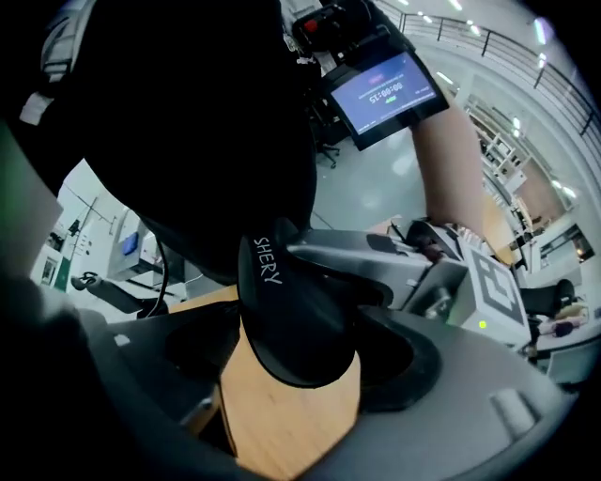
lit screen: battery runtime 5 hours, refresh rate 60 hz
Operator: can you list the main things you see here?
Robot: gripper parts, wooden surface, lit screen, person's arm, patterned marker, railing
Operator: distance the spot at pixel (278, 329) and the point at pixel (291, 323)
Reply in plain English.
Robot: ~1.0 cm
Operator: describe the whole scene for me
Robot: this is a fisheye view of a bright indoor space, looking past dark and grey gripper parts at a wooden surface. a person in black stands close by, with a lit screen near their arm. there's a railing up high and more equipment around the room.
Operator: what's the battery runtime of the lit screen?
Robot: the lit screen's battery runtime is 5 hours.
